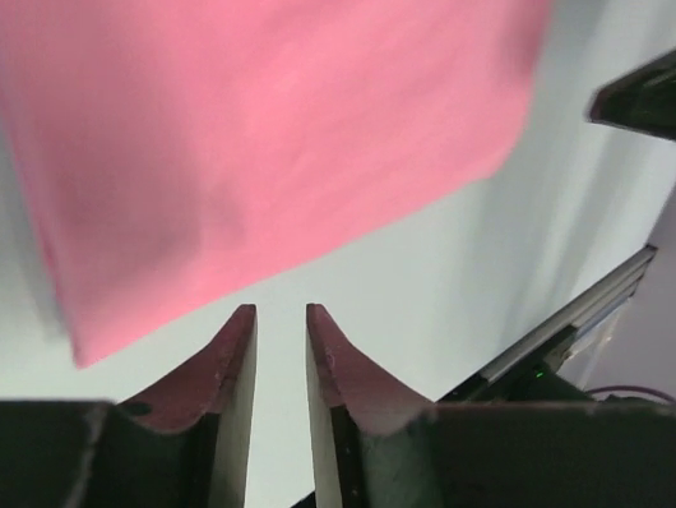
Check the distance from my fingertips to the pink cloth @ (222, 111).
about 6 cm
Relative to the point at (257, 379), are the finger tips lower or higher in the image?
higher
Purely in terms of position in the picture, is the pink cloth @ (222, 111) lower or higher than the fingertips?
higher
